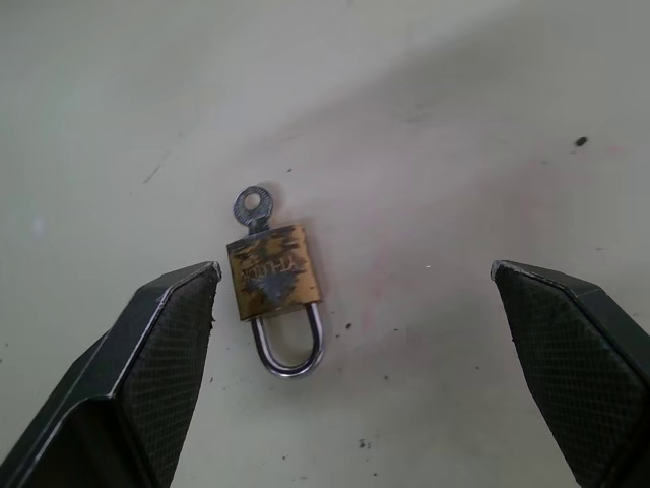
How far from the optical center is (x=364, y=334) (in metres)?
0.112

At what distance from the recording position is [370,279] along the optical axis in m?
0.116

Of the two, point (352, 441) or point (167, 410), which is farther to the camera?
point (352, 441)

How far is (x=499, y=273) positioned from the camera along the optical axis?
9.4 centimetres

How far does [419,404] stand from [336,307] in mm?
34

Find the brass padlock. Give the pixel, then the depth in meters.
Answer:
(272, 268), 0.113 meters

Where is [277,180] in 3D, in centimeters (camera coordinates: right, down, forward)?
(-1.4, -2.0, 13.0)

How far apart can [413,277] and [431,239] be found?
0.48 inches

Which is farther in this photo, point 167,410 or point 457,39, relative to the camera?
point 457,39

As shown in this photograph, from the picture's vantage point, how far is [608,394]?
6.2 cm

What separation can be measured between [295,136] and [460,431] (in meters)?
0.098

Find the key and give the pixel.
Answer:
(251, 203)

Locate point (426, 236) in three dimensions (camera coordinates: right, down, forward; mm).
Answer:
(31, -2, 116)

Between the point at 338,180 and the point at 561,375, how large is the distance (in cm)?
7.9

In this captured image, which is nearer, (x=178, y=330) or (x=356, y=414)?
(x=178, y=330)

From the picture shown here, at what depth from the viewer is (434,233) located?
116 mm

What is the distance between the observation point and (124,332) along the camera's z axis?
65 millimetres

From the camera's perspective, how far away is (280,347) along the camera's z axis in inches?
4.51

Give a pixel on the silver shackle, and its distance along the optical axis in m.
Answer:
(289, 352), 0.114 m

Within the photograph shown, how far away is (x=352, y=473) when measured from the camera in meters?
0.100
